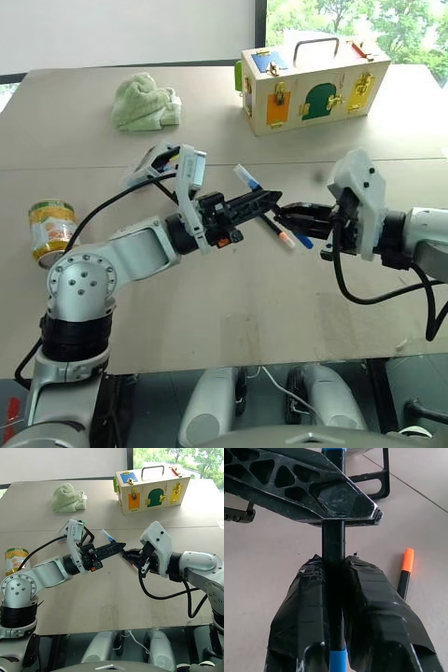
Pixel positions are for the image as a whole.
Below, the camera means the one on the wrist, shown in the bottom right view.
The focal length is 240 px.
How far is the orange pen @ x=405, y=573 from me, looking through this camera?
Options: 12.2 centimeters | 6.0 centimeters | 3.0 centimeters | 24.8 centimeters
24.8 centimeters
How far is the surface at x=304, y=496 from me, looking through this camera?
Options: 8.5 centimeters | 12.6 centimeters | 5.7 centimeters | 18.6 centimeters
8.5 centimeters
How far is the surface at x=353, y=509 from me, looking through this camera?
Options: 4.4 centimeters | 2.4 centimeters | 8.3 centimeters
8.3 centimeters
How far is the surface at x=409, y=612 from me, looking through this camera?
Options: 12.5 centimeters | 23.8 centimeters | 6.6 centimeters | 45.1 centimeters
6.6 centimeters
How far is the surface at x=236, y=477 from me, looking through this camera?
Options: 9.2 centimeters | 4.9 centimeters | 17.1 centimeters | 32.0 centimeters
9.2 centimeters
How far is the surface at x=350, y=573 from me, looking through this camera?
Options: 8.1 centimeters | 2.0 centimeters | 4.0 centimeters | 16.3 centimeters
8.1 centimeters
